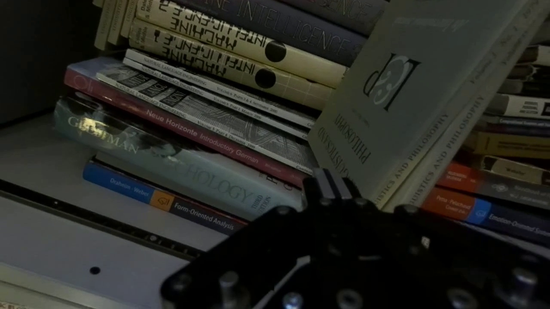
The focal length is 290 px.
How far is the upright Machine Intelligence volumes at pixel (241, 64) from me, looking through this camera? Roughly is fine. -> 33 cm.
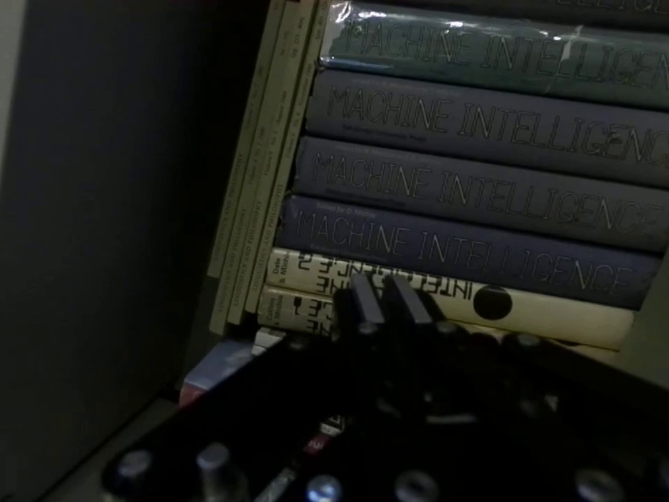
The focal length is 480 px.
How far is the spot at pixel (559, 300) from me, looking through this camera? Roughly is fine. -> 31 cm.
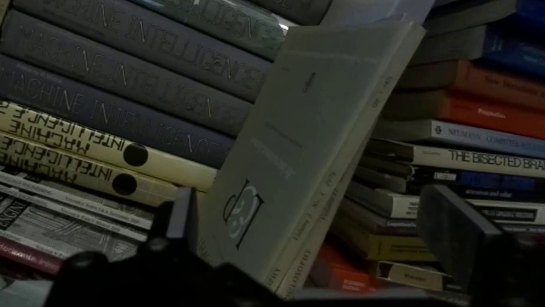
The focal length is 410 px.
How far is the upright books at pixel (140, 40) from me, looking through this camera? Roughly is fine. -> 36 cm.
